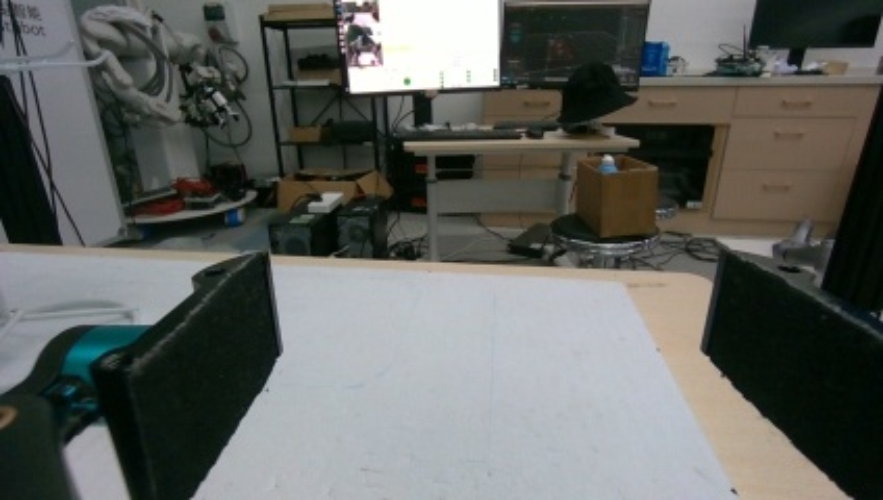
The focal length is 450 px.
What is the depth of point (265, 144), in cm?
346.9
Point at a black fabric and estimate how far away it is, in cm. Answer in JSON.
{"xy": [592, 98], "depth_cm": 152.3}
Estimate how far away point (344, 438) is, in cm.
25.8
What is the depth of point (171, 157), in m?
2.98
